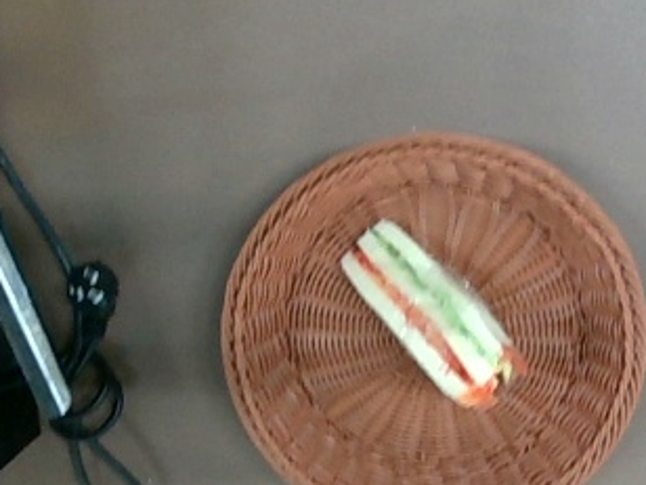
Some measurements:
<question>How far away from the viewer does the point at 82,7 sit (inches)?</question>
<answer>Approximately 23.4 inches.</answer>
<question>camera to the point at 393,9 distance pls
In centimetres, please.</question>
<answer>Close to 56.3 centimetres.</answer>
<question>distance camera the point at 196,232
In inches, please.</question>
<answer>About 24.3 inches.</answer>
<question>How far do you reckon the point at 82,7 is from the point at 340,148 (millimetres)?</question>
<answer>Around 199 millimetres, point to point.</answer>
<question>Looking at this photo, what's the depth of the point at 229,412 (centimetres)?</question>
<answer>Approximately 64.5 centimetres.</answer>
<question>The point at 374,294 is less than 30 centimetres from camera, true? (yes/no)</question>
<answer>no</answer>
